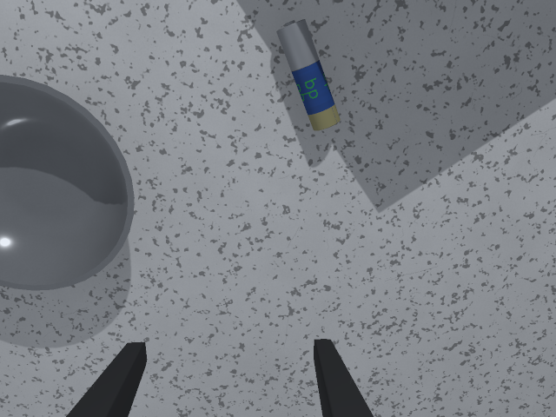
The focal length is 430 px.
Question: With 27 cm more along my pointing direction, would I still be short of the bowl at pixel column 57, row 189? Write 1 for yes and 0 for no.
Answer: 0

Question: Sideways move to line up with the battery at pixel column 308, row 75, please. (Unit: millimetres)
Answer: Approximately 32 mm to the right.

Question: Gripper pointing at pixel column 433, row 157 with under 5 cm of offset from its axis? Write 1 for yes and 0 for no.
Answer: 0

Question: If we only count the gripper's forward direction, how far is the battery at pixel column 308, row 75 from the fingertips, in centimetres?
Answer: About 10.0 cm, forward only.

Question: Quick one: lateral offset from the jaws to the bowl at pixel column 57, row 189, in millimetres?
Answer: Just about 96 mm to the left.

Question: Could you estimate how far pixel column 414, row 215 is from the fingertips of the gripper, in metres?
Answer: Looks like 0.153 m.

